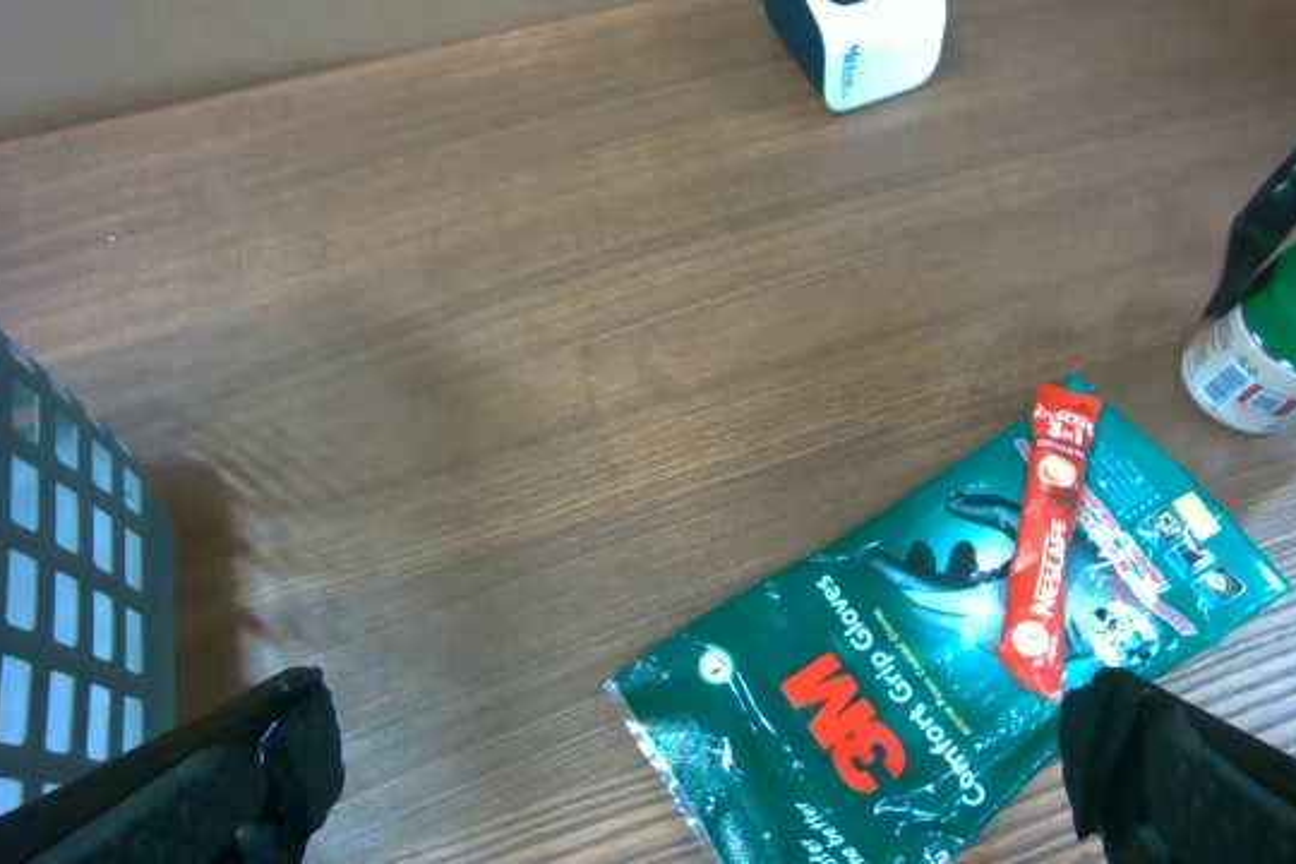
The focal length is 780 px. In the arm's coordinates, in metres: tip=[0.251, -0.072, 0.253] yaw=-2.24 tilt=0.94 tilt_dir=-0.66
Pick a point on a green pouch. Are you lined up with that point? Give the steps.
Green pouch: at (841, 730)
Going straight down, the gripper lands at: (714, 799)
Gap right in the picture ≈ 0.054 m
Gap up in the picture ≈ 0.027 m
Picture right, in the arm's axes = (cos(yaw), sin(yaw)) = (cos(-2.24), sin(-2.24)) = (-0.620, -0.784)
Picture up, in the arm's axes = (-sin(yaw), cos(yaw)) = (0.784, -0.620)
Move = gap right × picture right + gap up × picture up = 0.054 × (-0.620, -0.784) + 0.027 × (0.784, -0.620) = (-0.012, -0.059) m
Target = tip + move = (0.251, -0.072) + (-0.012, -0.059) = (0.239, -0.131) m
Distance to move = √((-0.012)² + (-0.059)²) = 0.060 m
Lined up (within 0.02 m)? 0.060 ≥ 0.02, so no
